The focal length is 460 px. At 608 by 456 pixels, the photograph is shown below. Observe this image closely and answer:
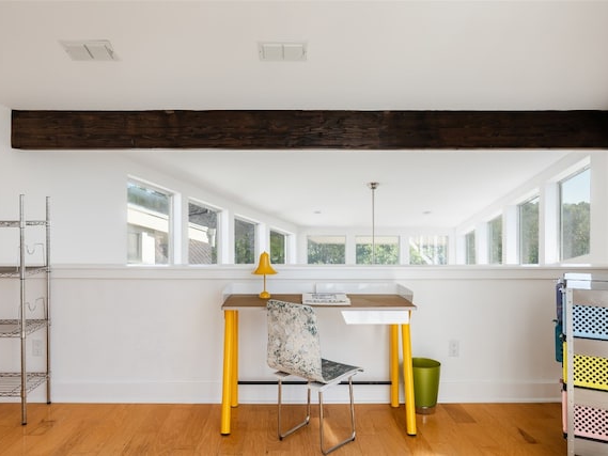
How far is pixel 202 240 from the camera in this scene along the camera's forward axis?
6006mm

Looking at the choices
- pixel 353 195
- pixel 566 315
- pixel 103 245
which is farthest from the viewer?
pixel 353 195

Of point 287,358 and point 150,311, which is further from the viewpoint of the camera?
point 150,311

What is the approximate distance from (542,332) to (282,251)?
627 cm

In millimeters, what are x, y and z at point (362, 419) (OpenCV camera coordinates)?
(366, 1195, 2858)

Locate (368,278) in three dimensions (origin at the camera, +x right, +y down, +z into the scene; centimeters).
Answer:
(44, 35, 315)

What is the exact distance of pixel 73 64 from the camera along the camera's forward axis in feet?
9.10

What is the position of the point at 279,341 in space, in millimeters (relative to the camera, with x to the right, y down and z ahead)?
(-131, 601, 2418)

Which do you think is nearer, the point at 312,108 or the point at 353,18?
the point at 353,18

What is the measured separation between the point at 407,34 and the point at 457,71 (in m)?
0.48

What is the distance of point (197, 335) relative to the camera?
3.13 metres

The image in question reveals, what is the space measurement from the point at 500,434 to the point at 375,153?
2.80 metres

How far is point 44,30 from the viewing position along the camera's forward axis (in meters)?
2.51

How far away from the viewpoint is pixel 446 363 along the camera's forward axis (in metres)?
3.18

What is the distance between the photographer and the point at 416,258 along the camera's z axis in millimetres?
10278

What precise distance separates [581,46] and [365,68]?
49.5 inches

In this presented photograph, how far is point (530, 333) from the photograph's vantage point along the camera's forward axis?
320 centimetres

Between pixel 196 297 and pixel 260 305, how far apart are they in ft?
2.36

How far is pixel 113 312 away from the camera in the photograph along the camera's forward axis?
3.12 m

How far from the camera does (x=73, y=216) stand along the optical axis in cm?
396

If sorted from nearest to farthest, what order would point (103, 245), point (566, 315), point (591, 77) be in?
1. point (566, 315)
2. point (591, 77)
3. point (103, 245)

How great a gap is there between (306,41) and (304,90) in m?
0.46

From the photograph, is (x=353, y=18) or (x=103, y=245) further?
(x=103, y=245)
